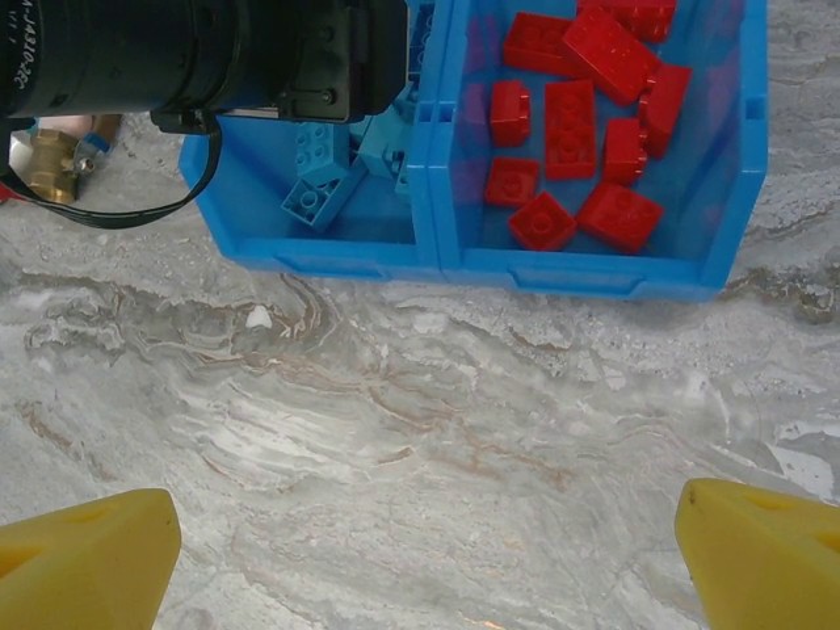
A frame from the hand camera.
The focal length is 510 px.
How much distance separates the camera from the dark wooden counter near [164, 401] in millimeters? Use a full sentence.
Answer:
The camera can't see the dark wooden counter from here.
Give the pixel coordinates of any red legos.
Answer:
[570, 126]
